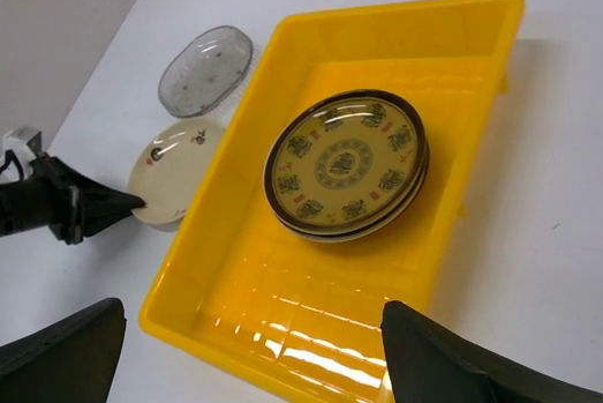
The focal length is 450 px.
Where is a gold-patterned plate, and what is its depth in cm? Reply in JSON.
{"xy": [344, 163], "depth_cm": 41.2}
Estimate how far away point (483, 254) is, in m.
0.355
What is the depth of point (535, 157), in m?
0.367
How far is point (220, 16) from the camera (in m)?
0.673
